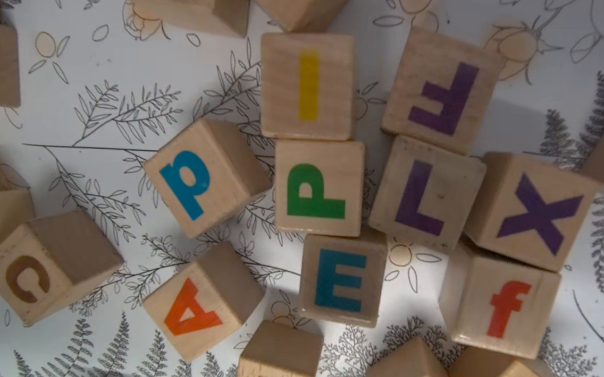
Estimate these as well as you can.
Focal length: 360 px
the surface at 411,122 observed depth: 0.113 meters
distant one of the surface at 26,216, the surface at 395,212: the surface at 26,216
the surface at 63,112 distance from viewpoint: 0.169 meters
